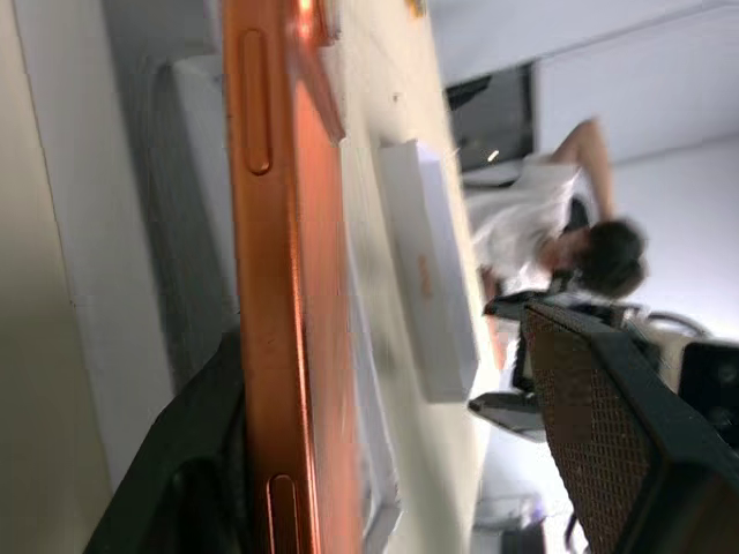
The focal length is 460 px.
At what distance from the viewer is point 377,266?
269 mm

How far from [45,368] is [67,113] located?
0.163ft

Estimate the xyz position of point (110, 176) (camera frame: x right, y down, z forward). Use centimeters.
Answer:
(-5.5, -2.2, 9.5)

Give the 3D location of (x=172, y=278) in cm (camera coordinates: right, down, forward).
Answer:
(-4.5, 0.0, 10.4)

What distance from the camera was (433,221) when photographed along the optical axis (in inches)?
14.63

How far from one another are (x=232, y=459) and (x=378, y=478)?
16.1 cm

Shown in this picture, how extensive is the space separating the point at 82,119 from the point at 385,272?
0.668 feet

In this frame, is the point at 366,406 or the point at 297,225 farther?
the point at 366,406

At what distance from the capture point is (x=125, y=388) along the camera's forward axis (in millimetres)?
90

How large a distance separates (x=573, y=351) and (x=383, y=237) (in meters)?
0.216

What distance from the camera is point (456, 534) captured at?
1.096 feet

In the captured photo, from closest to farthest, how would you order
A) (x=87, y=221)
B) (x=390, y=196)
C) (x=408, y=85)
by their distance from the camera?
(x=87, y=221) → (x=390, y=196) → (x=408, y=85)

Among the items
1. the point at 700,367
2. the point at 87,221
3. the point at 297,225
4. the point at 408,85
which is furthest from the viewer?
the point at 408,85

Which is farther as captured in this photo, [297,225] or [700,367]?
[700,367]

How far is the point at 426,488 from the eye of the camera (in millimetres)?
287

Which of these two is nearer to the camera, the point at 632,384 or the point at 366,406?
the point at 632,384

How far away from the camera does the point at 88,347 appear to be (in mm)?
86

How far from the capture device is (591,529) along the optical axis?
0.232ft

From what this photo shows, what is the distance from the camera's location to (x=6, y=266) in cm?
7.4

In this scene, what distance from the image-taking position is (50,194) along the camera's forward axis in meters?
0.083

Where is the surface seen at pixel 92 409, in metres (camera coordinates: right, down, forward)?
(-0.052, 0.025, 0.084)

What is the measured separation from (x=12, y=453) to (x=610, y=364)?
94mm

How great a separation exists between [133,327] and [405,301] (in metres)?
0.228
